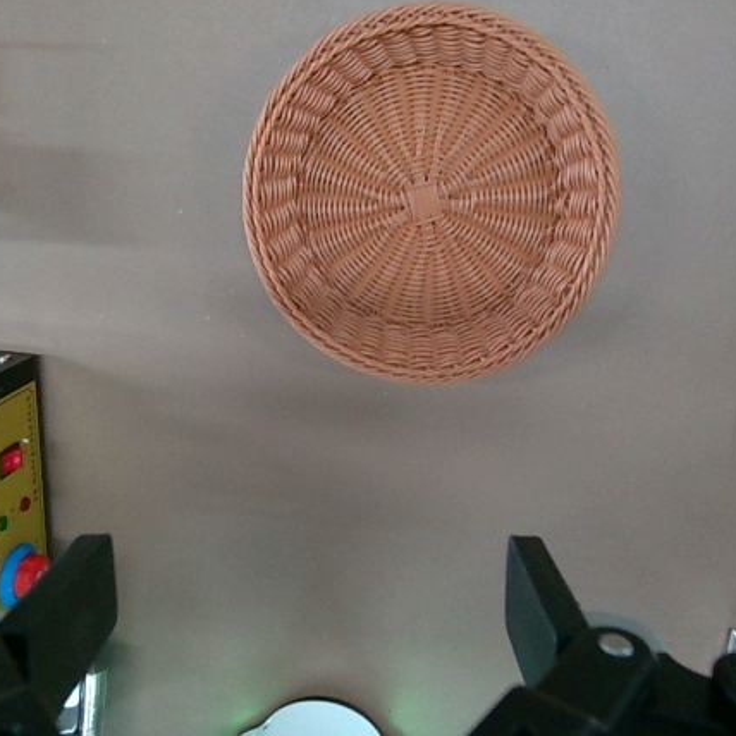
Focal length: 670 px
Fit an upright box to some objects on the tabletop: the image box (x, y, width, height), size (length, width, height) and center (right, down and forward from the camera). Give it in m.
round wicker basket: [244, 3, 375, 380], [0.282, 0.278, 0.060], [0.051, -0.134, 0.539] m

